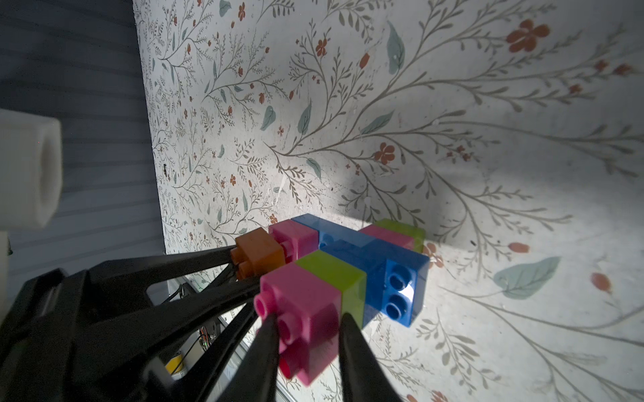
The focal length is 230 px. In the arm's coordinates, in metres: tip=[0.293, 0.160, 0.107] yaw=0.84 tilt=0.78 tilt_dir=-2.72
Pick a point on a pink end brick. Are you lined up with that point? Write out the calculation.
Pink end brick: pixel (374, 230)
Spot straight below the gripper: (314, 325)
Gap right in the picture ≈ -0.013 m (measured parallel to the ground, though from here the point appears right of the landing spot)
Gap up in the picture ≈ 0.018 m
Picture right, in the arm's axes = (cos(yaw), sin(yaw)) = (cos(0.84), sin(0.84)) = (0.667, 0.745)
Picture up, in the arm's axes = (-sin(yaw), cos(yaw)) = (-0.745, 0.667)
Move = gap right * picture right + gap up * picture up = -0.013 * (0.667, 0.745) + 0.018 * (-0.745, 0.667) = (-0.022, 0.002) m
Target = tip + move = (0.293, 0.160) + (-0.022, 0.002) = (0.271, 0.162) m
Length of the move = sqrt((-0.022)^2 + 0.002^2) = 0.022 m
Lined up (within 0.02 m)? 0.022 >= 0.02, so no
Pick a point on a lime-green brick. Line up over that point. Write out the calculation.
Lime-green brick: pixel (406, 229)
Spot straight below the gripper: (314, 325)
Gap right in the picture ≈ 0.001 m
Gap up in the picture ≈ 0.017 m
Picture right, in the arm's axes = (cos(yaw), sin(yaw)) = (cos(0.84), sin(0.84)) = (0.667, 0.745)
Picture up, in the arm's axes = (-sin(yaw), cos(yaw)) = (-0.745, 0.667)
Move = gap right * picture right + gap up * picture up = 0.001 * (0.667, 0.745) + 0.017 * (-0.745, 0.667) = (-0.012, 0.012) m
Target = tip + move = (0.293, 0.160) + (-0.012, 0.012) = (0.281, 0.172) m
Length of the move = sqrt((-0.012)^2 + 0.012^2) = 0.017 m
Already lined up (within 0.02 m)? 0.017 < 0.02, so yes
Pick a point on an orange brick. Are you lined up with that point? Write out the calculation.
Orange brick: pixel (258, 253)
Spot straight below the gripper: (314, 325)
Gap right in the picture ≈ -0.051 m
Gap up in the picture ≈ 0.013 m
Picture right, in the arm's axes = (cos(yaw), sin(yaw)) = (cos(0.84), sin(0.84)) = (0.667, 0.745)
Picture up, in the arm's axes = (-sin(yaw), cos(yaw)) = (-0.745, 0.667)
Move = gap right * picture right + gap up * picture up = -0.051 * (0.667, 0.745) + 0.013 * (-0.745, 0.667) = (-0.044, -0.029) m
Target = tip + move = (0.293, 0.160) + (-0.044, -0.029) = (0.249, 0.131) m
Length of the move = sqrt((-0.044)^2 + (-0.029)^2) = 0.053 m
Lined up (within 0.02 m)? 0.053 >= 0.02, so no
